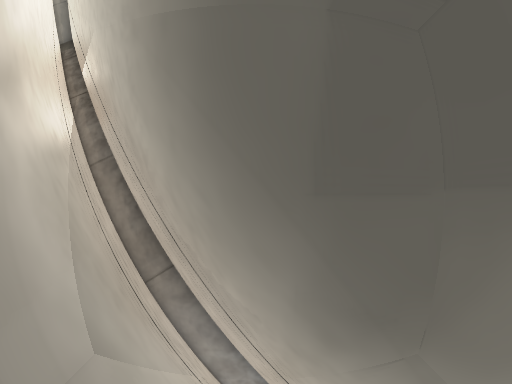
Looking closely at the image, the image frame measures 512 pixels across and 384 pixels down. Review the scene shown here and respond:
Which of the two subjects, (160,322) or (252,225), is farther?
(160,322)

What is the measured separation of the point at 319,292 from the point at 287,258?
0.87 inches

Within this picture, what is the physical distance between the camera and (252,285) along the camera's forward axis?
16.6cm

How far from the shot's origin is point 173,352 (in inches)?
10.34

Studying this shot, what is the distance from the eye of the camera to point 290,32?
0.053m

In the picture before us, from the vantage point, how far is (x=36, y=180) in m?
0.110

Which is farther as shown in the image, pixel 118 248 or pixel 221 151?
pixel 118 248

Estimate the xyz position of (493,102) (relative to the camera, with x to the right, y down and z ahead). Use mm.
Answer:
(42, -16, 25)

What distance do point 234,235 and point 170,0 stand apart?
13.6 centimetres

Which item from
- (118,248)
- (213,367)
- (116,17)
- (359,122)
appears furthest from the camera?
(213,367)

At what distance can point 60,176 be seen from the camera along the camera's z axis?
7.44 inches

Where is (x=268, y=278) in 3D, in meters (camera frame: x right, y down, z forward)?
(0.007, 0.052, 0.136)

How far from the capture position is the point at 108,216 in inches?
23.75

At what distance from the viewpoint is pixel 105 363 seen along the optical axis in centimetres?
7.4

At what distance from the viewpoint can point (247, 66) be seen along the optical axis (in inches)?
2.79

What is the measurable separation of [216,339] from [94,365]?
0.585 metres

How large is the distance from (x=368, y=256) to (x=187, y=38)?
11.2 centimetres

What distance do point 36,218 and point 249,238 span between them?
12.1 cm

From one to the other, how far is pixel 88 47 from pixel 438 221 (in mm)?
647

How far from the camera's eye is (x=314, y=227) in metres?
0.083

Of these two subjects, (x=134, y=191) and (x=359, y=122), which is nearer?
(x=359, y=122)

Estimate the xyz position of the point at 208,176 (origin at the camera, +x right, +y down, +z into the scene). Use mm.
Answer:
(-27, -9, 135)

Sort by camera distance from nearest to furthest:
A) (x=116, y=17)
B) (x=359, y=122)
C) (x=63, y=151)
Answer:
(x=359, y=122) < (x=116, y=17) < (x=63, y=151)
